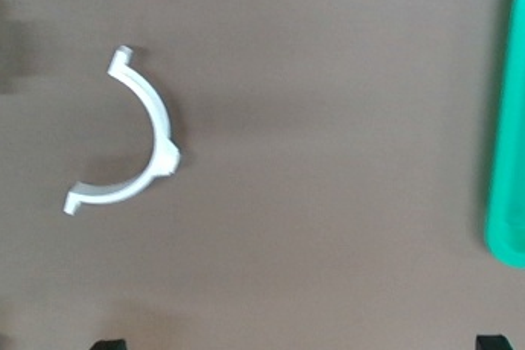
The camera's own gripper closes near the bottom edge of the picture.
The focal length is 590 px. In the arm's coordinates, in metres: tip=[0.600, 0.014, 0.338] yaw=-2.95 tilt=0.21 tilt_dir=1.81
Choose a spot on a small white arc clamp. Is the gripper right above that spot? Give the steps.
Small white arc clamp: at (163, 162)
Going straight down, the gripper lands at: (319, 75)
Offset right in the image ≈ -0.130 m
Offset up in the image ≈ -0.067 m
Image right, in the arm's axes = (cos(yaw), sin(yaw)) = (cos(-2.95), sin(-2.95)) = (-0.982, -0.190)
Image up, in the arm's axes = (-sin(yaw), cos(yaw)) = (0.190, -0.982)
Move = offset right · image right + offset up · image up = -0.130 · (-0.982, -0.190) + (-0.067) · (0.190, -0.982) = (0.115, 0.090) m
Target = tip + move = (0.600, 0.014) + (0.115, 0.090) = (0.715, 0.104) m
Distance to move = √(0.115² + 0.090²) = 0.146 m
Lined up (within 0.02 m)? 0.146 ≥ 0.02, so no
